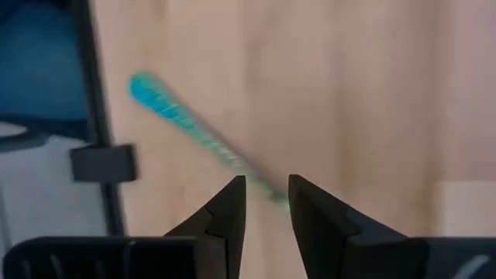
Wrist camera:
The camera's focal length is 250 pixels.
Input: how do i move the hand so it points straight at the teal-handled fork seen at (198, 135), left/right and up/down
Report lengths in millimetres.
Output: 39 mm to the left, 6 mm up
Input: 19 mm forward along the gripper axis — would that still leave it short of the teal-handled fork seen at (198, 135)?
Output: Yes
